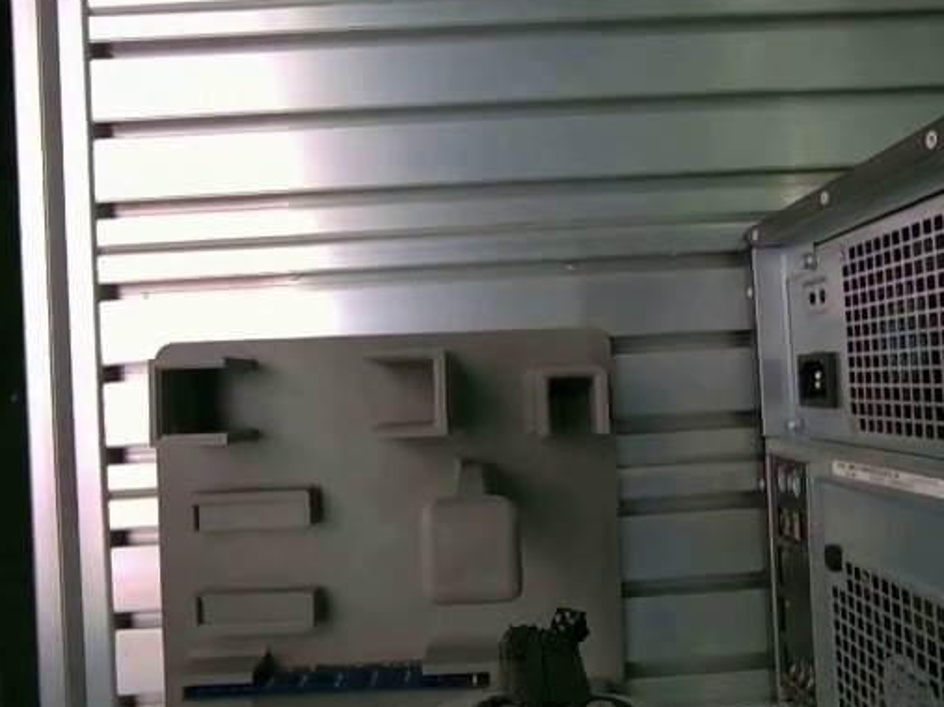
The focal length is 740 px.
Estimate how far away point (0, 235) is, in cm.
114.5
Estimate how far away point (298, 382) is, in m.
0.35
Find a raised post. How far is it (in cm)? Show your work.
Position in the image: (470, 546)
Edge pixels: (421, 533), (518, 533)
Apparent size = 518 - 421 = 97 px
True size: about 2.8 cm
Distance = focal length * true size / apparent size = 740 * 2.8 / 97 = 21.4 cm
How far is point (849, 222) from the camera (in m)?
0.29
